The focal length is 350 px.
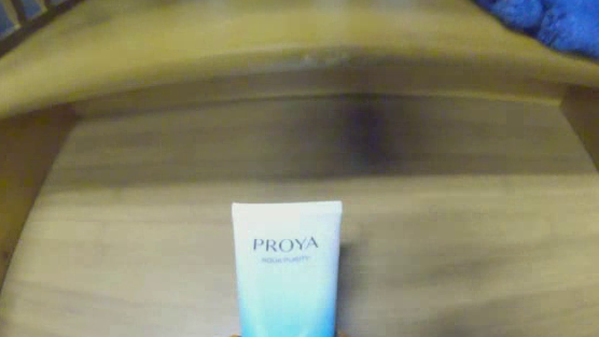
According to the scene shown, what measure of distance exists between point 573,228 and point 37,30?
515mm

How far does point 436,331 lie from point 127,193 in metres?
0.238

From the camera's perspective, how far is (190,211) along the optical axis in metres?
0.232

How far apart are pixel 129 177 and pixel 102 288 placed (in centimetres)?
10.6

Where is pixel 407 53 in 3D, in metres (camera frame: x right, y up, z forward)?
(0.048, 0.060, 0.145)

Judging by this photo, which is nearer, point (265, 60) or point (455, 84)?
point (265, 60)

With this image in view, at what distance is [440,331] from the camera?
162 millimetres

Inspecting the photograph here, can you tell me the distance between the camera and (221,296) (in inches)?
7.36

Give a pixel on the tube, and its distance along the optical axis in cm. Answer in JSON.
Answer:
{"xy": [287, 314], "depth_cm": 11.4}

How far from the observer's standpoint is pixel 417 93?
30.3 cm

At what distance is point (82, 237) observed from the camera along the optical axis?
0.717 feet

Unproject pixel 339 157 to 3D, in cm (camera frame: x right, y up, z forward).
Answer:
(3.0, 1.0, 26.0)

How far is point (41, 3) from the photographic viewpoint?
0.256 meters

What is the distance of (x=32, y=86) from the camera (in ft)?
0.523

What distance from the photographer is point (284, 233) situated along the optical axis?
0.389 ft

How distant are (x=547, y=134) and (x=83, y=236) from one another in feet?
1.328

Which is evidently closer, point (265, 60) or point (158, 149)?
point (265, 60)
